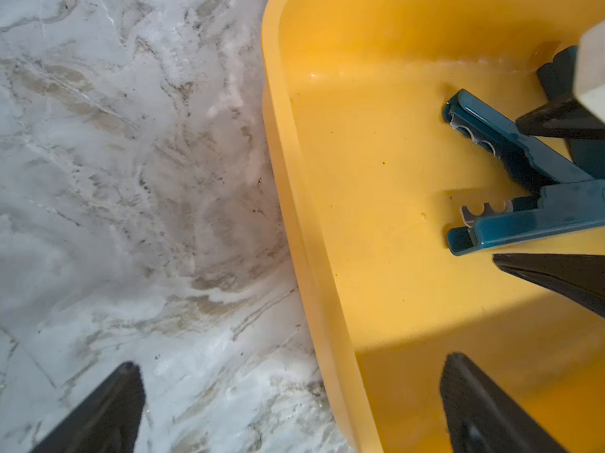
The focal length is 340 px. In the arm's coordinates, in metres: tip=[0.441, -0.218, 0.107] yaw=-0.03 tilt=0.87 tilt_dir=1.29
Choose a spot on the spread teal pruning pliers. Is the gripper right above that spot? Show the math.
Spread teal pruning pliers: pixel (546, 213)
Where the gripper would land: (236, 351)
Offset right in the image ≈ 0.169 m
Offset up in the image ≈ 0.068 m
Image right, in the arm's axes = (cos(yaw), sin(yaw)) = (cos(-0.03), sin(-0.03)) = (1.000, -0.030)
Image up, in the arm's axes = (-sin(yaw), cos(yaw)) = (0.030, 1.000)
Move = offset right × image right + offset up × image up = 0.169 × (1.000, -0.030) + 0.068 × (0.030, 1.000) = (0.171, 0.063) m
New position = tip + move = (0.441, -0.218) + (0.171, 0.063) = (0.612, -0.155) m
Distance to move = √(0.171² + 0.063²) = 0.182 m
Lined up (within 0.02 m)? 0.182 ≥ 0.02, so no
